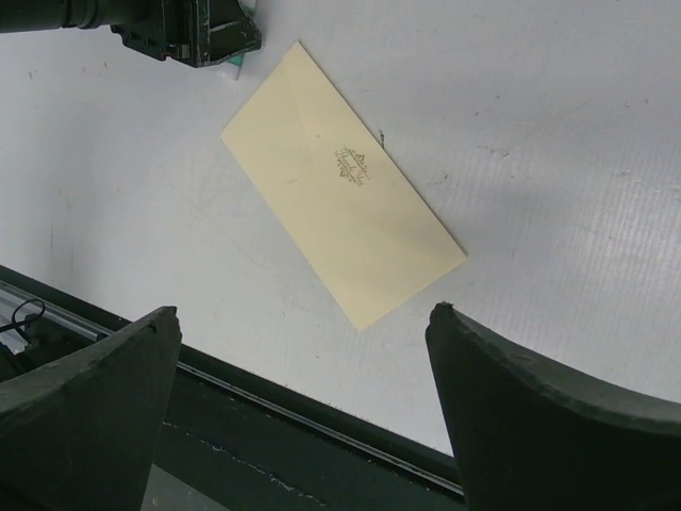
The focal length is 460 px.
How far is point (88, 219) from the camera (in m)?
0.532
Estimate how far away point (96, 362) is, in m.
0.093
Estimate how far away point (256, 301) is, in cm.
43.2
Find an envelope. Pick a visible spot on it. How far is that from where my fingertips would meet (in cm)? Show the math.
Where the fingertips would meet: at (303, 314), depth ≈ 14.9 cm
Envelope: at (380, 249), depth ≈ 36.6 cm
Ahead = object depth − fingertip depth = 36.6 − 14.9 = 21.7 cm
Right of the fingertips ≈ 5.9 cm
Down from the fingertips ≈ -2.6 cm
Distance = √(ahead² + right² + down²) = √(21.7² + 5.9² + (-2.6)²) = 22.6 cm
